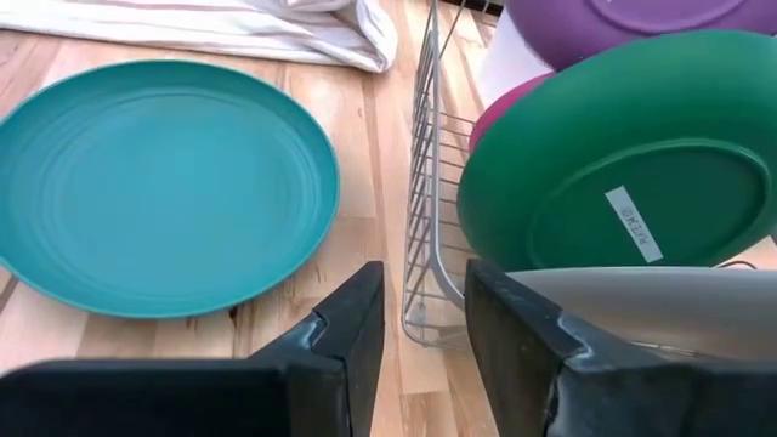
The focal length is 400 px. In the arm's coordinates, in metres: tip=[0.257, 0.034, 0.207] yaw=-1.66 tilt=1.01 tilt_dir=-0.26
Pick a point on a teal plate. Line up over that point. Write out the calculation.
Teal plate: at (171, 180)
Where the gripper would land: (322, 421)
Offset right in the image ≈ -0.150 m
Offset up in the image ≈ 0.177 m
Image right, in the arm's axes = (cos(yaw), sin(yaw)) = (cos(-1.66), sin(-1.66)) = (-0.089, -0.996)
Image up, in the arm's axes = (-sin(yaw), cos(yaw)) = (0.996, -0.089)
Move = offset right × image right + offset up × image up = -0.150 × (-0.089, -0.996) + 0.177 × (0.996, -0.089) = (0.190, 0.134) m
Goal = tip + move = (0.257, 0.034) + (0.190, 0.134) = (0.447, 0.168) m
Distance to move = √(0.190² + 0.134²) = 0.232 m
Lined up before moving (within 0.02 m)? 0.232 ≥ 0.02, so no
